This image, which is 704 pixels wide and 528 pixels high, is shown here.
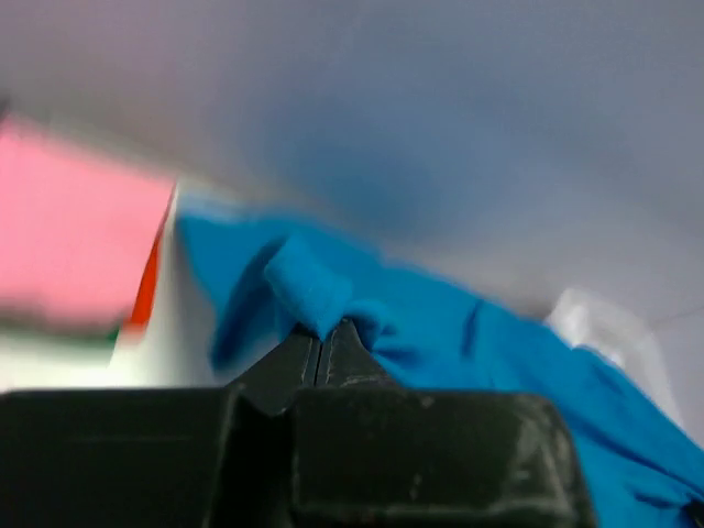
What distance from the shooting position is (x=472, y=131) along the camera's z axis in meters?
0.55

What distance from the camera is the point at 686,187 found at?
1.905ft

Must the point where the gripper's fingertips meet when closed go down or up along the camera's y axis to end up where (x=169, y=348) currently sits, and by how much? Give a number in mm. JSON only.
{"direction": "down", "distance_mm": 77}

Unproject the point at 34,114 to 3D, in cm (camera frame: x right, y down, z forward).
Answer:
(-34.2, -17.0, 47.3)

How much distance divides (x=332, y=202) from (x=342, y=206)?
17 mm

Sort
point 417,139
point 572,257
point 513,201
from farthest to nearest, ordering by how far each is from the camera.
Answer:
point 572,257 → point 513,201 → point 417,139

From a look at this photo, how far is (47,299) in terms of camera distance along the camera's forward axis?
1.375 ft

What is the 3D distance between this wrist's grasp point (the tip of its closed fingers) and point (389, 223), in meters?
0.58

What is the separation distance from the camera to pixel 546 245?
72.2cm

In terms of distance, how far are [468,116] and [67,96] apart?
530 mm

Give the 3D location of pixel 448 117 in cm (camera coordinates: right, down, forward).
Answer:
(13.0, -18.7, 53.4)

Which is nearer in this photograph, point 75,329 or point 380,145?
point 75,329

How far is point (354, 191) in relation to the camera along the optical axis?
667 mm

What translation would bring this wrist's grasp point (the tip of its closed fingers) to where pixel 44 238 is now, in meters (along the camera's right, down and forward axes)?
(-0.292, -0.047, 0.276)

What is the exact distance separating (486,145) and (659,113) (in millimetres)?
192

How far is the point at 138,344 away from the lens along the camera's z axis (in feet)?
1.61

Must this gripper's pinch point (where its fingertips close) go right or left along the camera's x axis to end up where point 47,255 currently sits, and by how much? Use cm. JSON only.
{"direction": "left", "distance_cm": 28.6}

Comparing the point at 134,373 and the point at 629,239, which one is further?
the point at 629,239

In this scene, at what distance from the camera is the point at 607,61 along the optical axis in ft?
1.48

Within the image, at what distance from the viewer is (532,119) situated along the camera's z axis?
0.52 meters

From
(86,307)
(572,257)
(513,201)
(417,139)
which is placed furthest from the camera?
(572,257)

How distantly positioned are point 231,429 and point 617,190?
696 mm

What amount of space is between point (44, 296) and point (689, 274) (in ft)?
3.11

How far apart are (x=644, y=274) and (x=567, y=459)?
888 millimetres

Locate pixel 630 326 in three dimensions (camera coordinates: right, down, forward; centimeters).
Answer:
(58.1, 11.7, 86.5)

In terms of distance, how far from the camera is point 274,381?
0.08 m

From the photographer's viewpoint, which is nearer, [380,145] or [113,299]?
[113,299]
